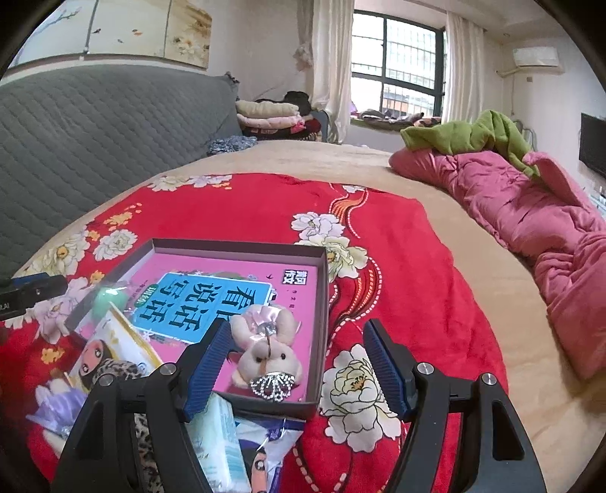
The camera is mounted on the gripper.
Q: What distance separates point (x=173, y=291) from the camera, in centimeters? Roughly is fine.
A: 28
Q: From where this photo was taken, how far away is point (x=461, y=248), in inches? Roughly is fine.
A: 16
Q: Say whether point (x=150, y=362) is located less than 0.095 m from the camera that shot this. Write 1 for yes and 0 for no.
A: 0
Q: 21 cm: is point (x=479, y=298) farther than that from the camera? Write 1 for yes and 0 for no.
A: 1
